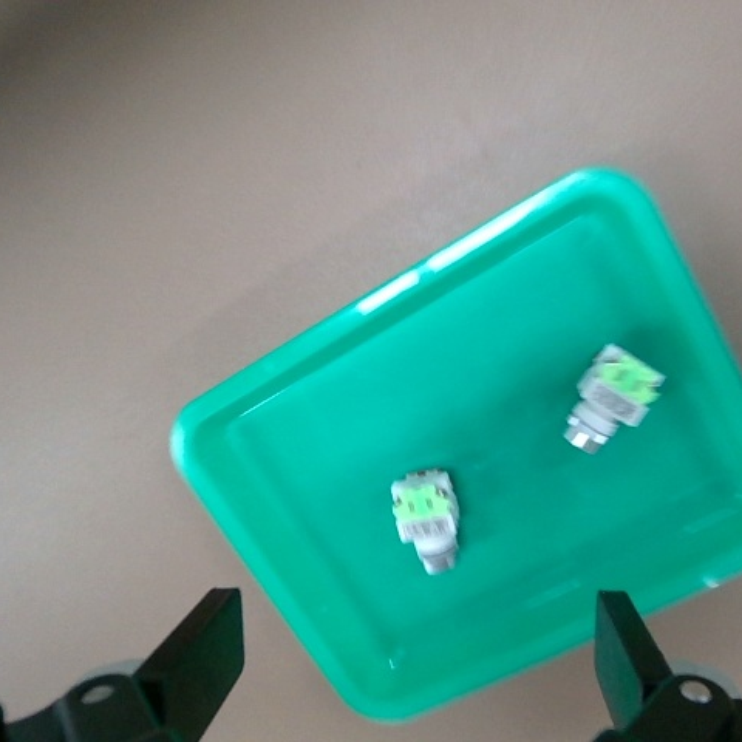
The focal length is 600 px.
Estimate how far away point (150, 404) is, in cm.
40.4
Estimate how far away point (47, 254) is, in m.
0.39
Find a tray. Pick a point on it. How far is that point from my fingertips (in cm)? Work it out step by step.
Where the fingertips would meet: at (421, 604), depth ≈ 16.4 cm
Tray: at (302, 449), depth ≈ 40.4 cm
Forward = object depth − fingertip depth = 40.4 − 16.4 = 24.0 cm
Right of the fingertips ≈ -9.5 cm
Down from the fingertips ≈ -1.4 cm
Total distance = √(forward² + right² + down²) = √(24.0² + (-9.5)² + (-1.4)²) = 25.8 cm
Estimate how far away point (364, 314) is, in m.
0.35
